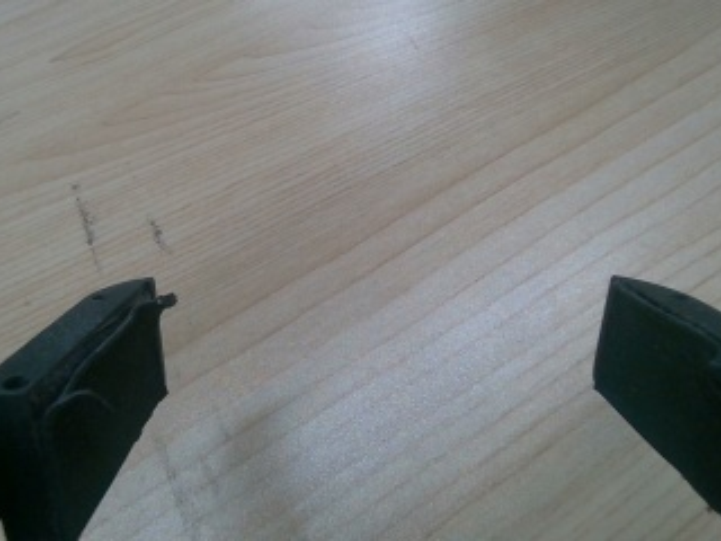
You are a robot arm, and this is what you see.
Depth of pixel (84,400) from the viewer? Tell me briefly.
Pixel (84,400) sits about 0.067 m away.
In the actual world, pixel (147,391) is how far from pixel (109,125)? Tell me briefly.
Roughly 0.136 m.
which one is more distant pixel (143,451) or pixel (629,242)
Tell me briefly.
Pixel (629,242) lies farther out.
